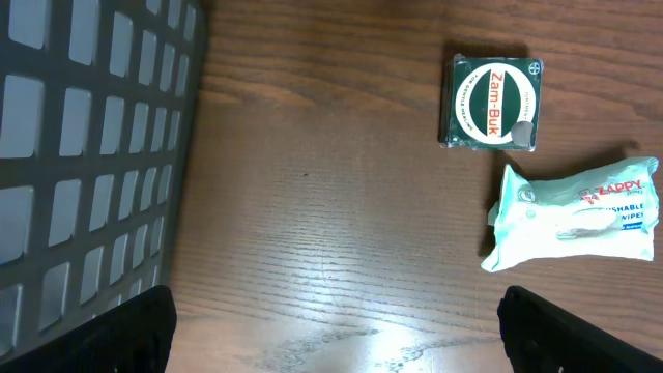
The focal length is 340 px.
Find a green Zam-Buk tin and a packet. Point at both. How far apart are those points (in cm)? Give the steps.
Green Zam-Buk tin: at (491, 94), depth ≈ 23.3 cm
Packet: at (585, 213), depth ≈ 22.5 cm
Difference in the image plane ≈ 10.2 cm
Depth difference = 23.3 - 22.5 = 0.8 cm
Straight-line distance = sqrt(difference in the image plane^2 + depth difference^2) = sqrt(10.2^2 + 0.8^2) = 10.2 cm
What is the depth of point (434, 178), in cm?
26.4
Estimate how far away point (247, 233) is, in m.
0.28
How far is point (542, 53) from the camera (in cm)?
25.0
